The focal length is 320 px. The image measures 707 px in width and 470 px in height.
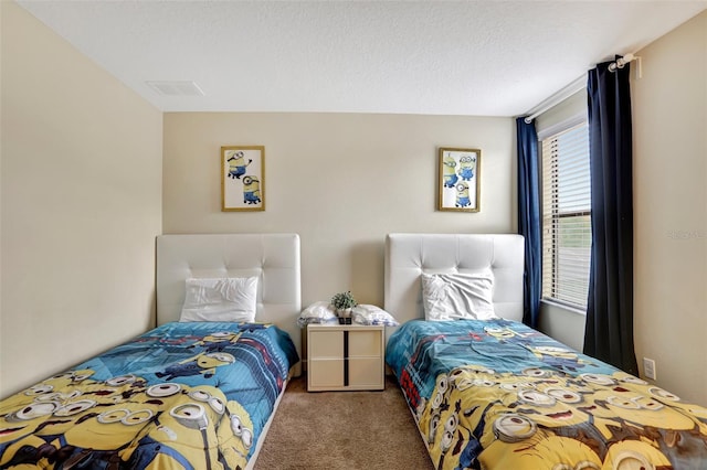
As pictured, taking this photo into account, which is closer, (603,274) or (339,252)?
(603,274)

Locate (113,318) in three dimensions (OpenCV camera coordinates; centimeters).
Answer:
(-170, 59, 224)

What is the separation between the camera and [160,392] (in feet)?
4.73

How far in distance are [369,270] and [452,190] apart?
109 cm

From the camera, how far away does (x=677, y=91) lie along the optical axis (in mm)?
1736

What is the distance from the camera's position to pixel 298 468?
1691 millimetres

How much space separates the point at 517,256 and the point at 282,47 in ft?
8.25

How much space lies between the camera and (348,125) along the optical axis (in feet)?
9.66

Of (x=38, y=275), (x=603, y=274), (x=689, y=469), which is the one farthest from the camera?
(x=603, y=274)

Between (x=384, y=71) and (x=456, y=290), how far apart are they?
5.93ft

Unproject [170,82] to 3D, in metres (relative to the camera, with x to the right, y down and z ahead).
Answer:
(-1.35, -1.13, 2.33)

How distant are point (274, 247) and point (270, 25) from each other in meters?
1.64

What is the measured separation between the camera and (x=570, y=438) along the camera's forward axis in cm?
109

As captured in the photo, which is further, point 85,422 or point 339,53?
point 339,53

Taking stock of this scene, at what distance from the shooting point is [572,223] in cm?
256

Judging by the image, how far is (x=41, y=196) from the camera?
1.72m

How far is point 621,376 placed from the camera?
5.20 feet

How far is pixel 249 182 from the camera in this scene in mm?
2895

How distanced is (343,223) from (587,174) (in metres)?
1.99

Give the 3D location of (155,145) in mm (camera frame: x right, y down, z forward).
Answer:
(-1743, -791, 2775)

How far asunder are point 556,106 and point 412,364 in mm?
2443

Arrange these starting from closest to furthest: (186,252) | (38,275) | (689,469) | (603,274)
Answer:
(689,469), (38,275), (603,274), (186,252)

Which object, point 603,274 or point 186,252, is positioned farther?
point 186,252
